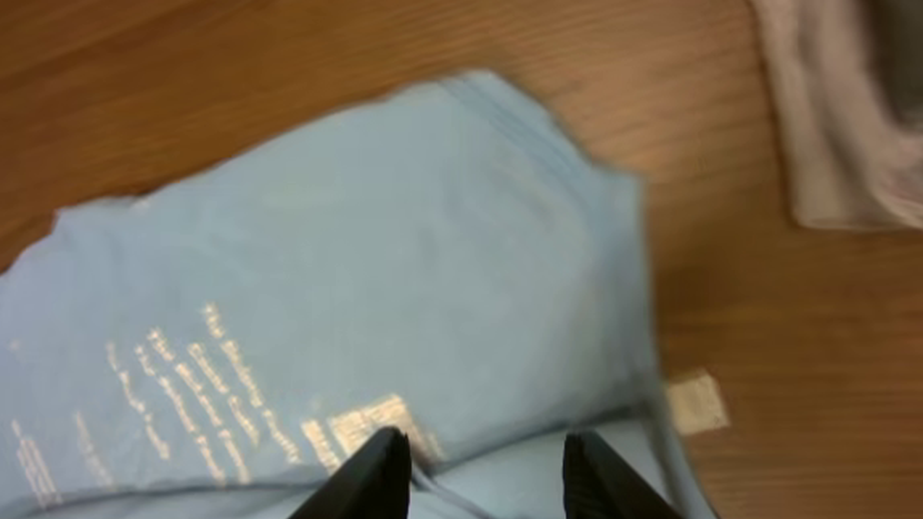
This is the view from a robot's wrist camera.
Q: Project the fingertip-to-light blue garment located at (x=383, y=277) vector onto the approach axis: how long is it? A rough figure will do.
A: 7 inches along the approach axis.
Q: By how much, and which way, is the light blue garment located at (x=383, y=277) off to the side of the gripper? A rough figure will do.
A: Best guess: 2 inches to the left.
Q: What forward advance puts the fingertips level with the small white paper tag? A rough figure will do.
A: Estimated 5 inches.
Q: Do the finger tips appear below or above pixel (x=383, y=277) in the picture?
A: The finger tips appear below pixel (x=383, y=277) in the picture.
